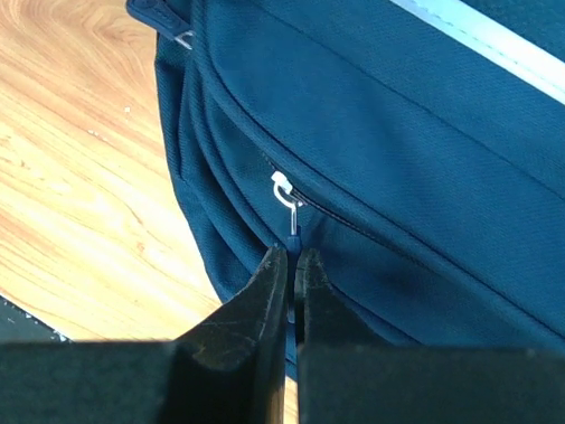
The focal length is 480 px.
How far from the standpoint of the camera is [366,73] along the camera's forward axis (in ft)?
0.49

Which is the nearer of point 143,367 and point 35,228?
point 143,367

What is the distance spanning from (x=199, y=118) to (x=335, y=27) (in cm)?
6.0

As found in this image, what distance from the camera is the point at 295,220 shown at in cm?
16.0

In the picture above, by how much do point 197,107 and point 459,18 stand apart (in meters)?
0.09

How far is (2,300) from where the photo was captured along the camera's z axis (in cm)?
30.6

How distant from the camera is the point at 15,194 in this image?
29.5 centimetres

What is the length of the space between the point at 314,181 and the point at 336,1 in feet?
0.18

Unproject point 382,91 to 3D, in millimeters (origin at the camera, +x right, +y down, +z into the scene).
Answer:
(31, -38, 149)

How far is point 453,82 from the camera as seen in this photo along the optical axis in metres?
0.14

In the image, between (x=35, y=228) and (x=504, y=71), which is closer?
(x=504, y=71)

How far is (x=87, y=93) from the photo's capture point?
27.6cm

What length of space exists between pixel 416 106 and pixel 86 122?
0.20 meters

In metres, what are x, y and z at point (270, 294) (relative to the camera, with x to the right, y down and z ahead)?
(-0.002, 0.018, 0.106)

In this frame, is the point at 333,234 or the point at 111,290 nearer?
the point at 333,234

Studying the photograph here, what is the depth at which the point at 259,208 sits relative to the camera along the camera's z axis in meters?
0.17

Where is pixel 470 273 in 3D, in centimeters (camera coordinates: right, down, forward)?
(6.0, 2.0, 15.1)

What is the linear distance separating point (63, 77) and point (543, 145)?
0.25m

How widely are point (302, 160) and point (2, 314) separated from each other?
0.25 metres

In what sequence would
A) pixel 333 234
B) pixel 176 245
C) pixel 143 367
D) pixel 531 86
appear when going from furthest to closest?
pixel 176 245
pixel 333 234
pixel 531 86
pixel 143 367

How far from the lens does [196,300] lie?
27.5 centimetres

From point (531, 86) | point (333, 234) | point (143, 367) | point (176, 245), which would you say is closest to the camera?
point (143, 367)

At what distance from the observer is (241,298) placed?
0.342 feet
